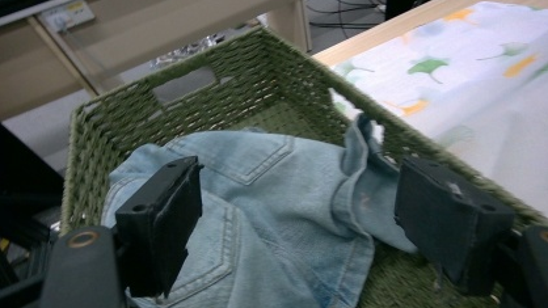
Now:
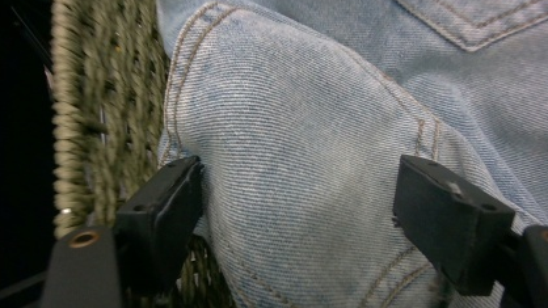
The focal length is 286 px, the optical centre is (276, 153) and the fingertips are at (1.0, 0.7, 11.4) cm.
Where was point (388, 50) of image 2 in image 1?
[217, 189]
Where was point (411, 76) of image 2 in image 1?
[232, 199]
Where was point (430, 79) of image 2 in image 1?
[238, 199]
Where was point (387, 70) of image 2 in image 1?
[219, 198]
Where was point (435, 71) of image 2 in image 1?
[241, 195]
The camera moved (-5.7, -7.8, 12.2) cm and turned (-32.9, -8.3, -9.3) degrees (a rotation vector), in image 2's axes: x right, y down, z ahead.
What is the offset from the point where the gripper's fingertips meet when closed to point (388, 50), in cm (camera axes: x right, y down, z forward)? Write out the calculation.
Match in image 1: (217, 189)
Lens distortion: small
Without the rotation = (217, 189) rotated by (32.9, 8.3, 9.3) degrees = (265, 9)
Parallax in x = 265 - 388 = -123 px
Pixels from centre = 265 - 276 = -11 px
Depth = (focal length * move right - pixels from centre * move ahead) / parallax = (286 * (-5.7) - (-11) * 12.2) / (-123) = (-1630.2 - (-134.2)) / (-123) = -1496 / (-123) = 12.2 cm
Right of the camera = (x - centre x) * depth / focal length = (388 - 276) * 12.2 / 286 = 4.8 cm
Down from the camera = (y - centre y) * depth / focal length = (50 - 153) * 12.2 / 286 = -4.4 cm
Offset = (right, down, depth) - fingertips = (4.8, -4.4, 12.2) - (1.0, 0.7, 11.4) = (3.8, -5.1, 0.8) cm
Would the fingertips close on that exact spot? no
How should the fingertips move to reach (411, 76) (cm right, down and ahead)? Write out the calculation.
Match in image 1: (232, 199)
Lens distortion: small
Without the rotation = (232, 199) rotated by (32.9, 8.3, 9.3) degrees = (280, 23)
Parallax in x = 280 - 411 = -131 px
Pixels from centre = 280 - 276 = 4 px
Depth = (focal length * move right - pixels from centre * move ahead) / parallax = (286 * (-5.7) - 4 * 12.2) / (-131) = (-1630.2 - 48.8) / (-131) = -1679 / (-131) = 12.8 cm
Right of the camera = (x - centre x) * depth / focal length = (411 - 276) * 12.8 / 286 = 6.0 cm
Down from the camera = (y - centre y) * depth / focal length = (76 - 153) * 12.8 / 286 = -3.4 cm
Offset = (right, down, depth) - fingertips = (6.0, -3.4, 12.8) - (1.0, 0.7, 11.4) = (5.0, -4.1, 1.4) cm
Would the fingertips close on that exact spot? no
